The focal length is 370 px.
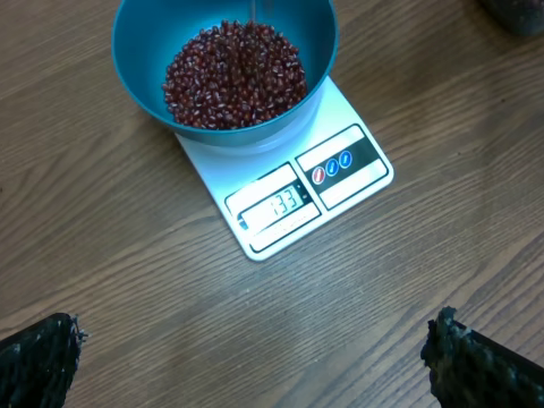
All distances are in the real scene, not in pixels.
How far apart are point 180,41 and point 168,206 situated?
15.1cm

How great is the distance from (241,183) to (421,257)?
17.1 cm

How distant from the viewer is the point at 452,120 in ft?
1.198

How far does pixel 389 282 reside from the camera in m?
0.323

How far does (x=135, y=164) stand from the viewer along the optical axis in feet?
1.150

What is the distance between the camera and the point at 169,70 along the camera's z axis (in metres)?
0.324

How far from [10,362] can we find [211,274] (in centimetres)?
25.6

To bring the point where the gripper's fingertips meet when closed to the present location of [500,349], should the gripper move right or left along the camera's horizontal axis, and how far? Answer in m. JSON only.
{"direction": "right", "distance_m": 0.051}

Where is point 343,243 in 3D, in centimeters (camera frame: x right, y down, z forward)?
(6.4, 3.5, 33.2)

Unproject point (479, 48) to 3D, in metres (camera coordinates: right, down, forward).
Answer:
(0.215, -0.162, 0.388)

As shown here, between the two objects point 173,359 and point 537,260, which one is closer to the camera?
point 173,359

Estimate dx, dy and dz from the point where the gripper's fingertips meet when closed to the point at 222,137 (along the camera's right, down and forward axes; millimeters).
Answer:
(-30, -81, 164)

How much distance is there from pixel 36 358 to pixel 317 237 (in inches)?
10.68

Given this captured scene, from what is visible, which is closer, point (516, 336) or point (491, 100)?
point (516, 336)

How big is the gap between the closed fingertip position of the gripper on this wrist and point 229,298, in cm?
23.0

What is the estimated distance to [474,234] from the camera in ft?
1.100

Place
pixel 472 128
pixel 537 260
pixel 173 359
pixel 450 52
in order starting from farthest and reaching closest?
1. pixel 450 52
2. pixel 472 128
3. pixel 537 260
4. pixel 173 359

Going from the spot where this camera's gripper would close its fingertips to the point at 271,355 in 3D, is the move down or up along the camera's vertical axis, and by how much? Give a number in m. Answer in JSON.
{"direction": "down", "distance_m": 0.092}

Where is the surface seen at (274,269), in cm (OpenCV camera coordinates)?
(0.2, 5.7, 32.5)

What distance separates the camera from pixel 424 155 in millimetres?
355

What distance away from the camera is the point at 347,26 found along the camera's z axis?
1.292ft

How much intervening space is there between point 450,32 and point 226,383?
41.0cm

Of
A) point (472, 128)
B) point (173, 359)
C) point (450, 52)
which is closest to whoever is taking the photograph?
point (173, 359)

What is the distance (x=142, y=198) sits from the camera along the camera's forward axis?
0.341 m

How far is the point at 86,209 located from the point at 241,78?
0.187 m

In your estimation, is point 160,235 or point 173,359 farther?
point 160,235

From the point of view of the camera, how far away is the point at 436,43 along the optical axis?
0.389 m
